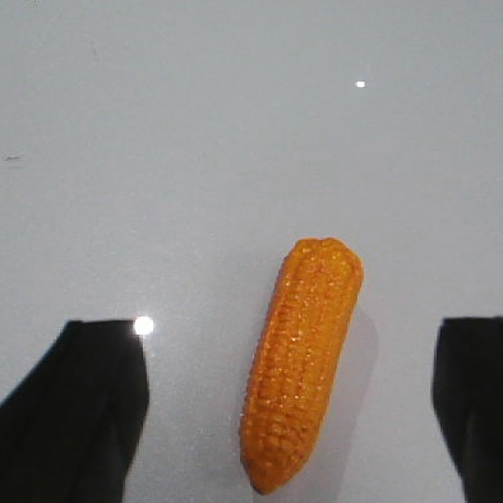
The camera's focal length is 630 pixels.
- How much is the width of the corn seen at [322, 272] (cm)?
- A gripper closing on the corn seen at [322, 272] needs an opening of about 4.0 centimeters.
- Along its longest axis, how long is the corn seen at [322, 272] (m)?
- The overall length of the corn seen at [322, 272] works out to 0.132 meters.
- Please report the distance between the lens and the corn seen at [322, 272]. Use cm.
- The corn seen at [322, 272] lies at roughly 33.7 centimeters from the camera.
